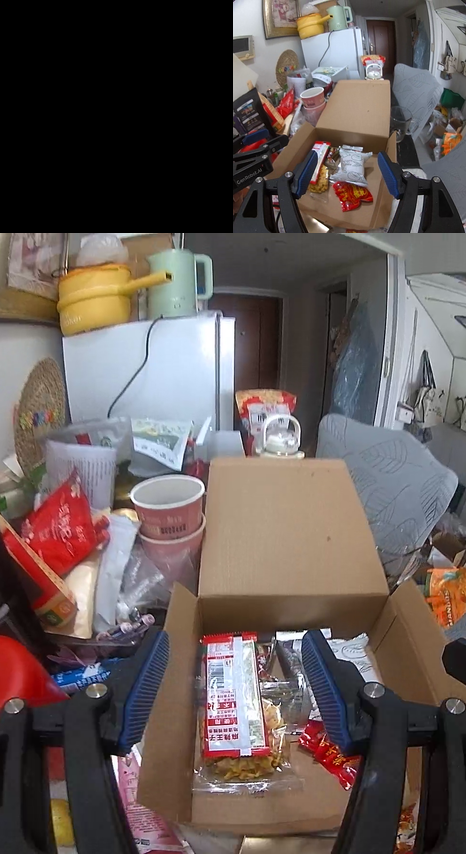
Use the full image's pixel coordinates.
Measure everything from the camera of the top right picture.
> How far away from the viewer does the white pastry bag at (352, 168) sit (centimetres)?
22.3 cm
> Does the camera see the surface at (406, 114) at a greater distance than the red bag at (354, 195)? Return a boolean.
true
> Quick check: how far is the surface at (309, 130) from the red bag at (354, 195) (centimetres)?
22.8 cm
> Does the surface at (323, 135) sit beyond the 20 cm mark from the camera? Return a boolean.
true
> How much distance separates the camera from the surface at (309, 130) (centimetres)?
32.6 cm
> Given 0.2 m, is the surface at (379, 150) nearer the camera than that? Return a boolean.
false
